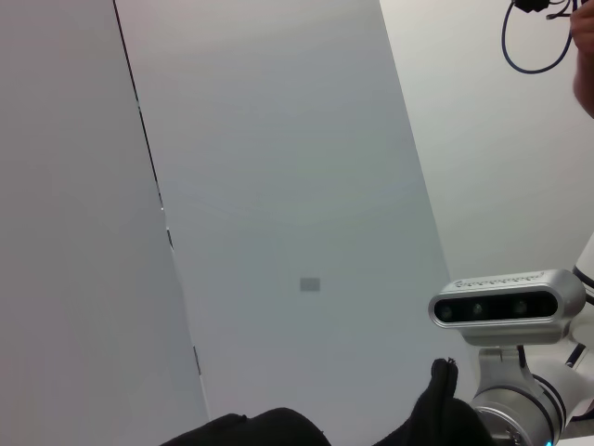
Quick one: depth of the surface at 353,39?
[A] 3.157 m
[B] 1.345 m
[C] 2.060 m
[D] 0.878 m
D
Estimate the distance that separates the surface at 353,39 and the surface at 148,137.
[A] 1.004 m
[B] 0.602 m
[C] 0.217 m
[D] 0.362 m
D
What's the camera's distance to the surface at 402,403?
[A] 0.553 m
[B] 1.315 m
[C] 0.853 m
C
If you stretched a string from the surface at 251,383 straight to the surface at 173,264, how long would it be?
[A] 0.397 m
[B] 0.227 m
B
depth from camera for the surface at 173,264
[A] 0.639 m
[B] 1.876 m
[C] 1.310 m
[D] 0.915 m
D
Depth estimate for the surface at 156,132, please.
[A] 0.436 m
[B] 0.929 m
B
